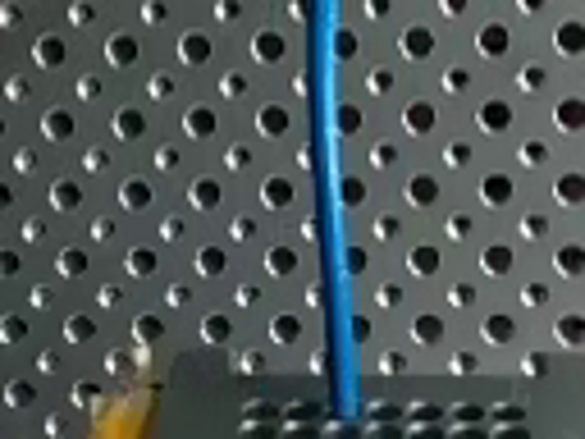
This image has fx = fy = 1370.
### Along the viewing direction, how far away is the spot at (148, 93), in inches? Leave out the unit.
14.8

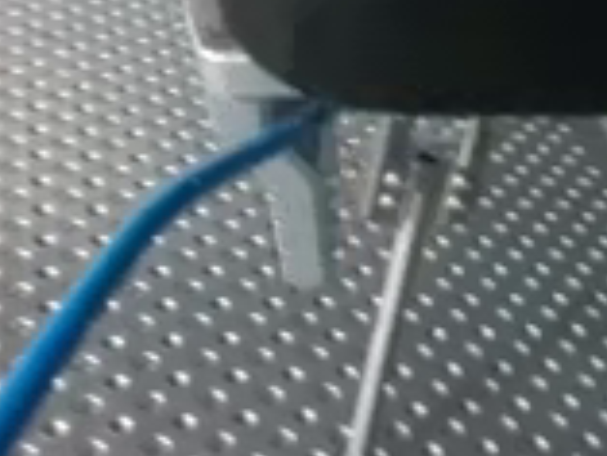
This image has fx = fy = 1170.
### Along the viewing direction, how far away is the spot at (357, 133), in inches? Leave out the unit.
22.2

